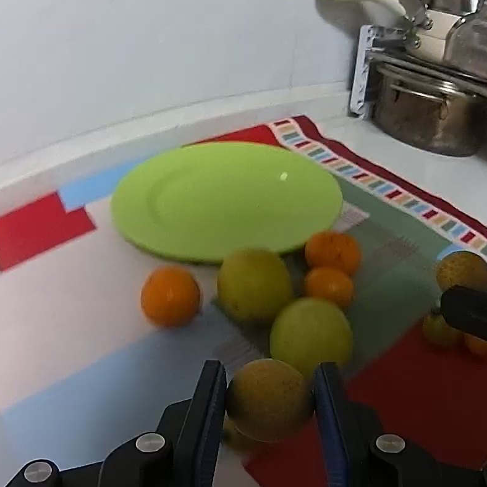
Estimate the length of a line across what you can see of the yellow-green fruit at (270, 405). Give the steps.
Actual size: about 2.6 cm
Endpoints: (249, 363), (286, 437)
Size in pixels = sqrt((286 - 249)^2 + (437 - 363)^2) = 83 px
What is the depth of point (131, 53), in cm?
34.5
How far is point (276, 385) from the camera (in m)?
0.110
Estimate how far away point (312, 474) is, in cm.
17.9
